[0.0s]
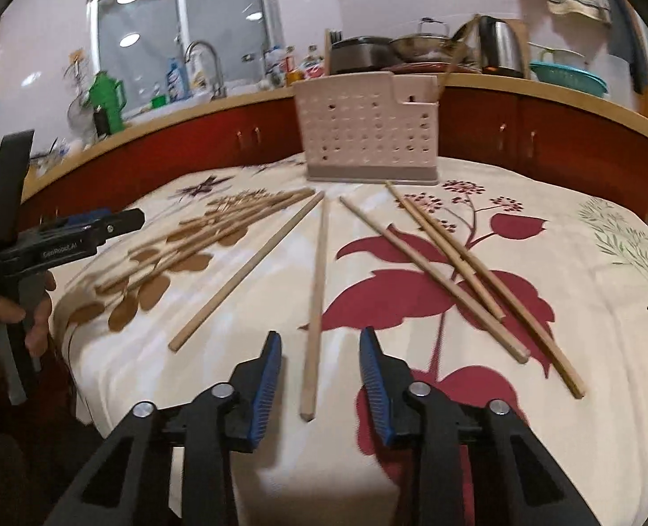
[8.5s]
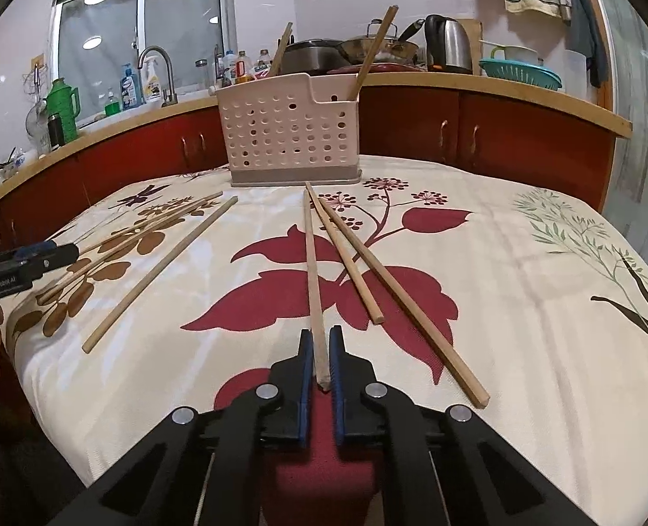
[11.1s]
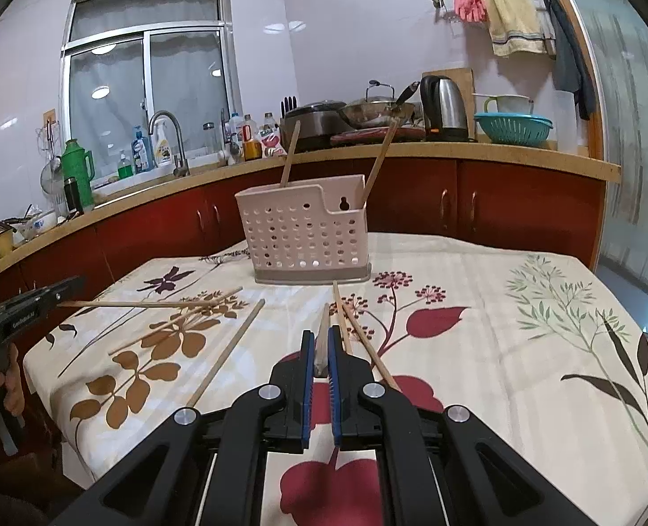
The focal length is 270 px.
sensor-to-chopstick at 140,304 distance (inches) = 15.7
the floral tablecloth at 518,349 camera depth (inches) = 8.5
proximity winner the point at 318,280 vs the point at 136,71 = point at 318,280
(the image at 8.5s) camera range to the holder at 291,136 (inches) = 12.2
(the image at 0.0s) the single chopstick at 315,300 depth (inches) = 6.6
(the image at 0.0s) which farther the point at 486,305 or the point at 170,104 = point at 170,104
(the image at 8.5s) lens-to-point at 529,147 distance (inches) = 16.6
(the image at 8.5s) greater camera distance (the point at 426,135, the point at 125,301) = point at 426,135
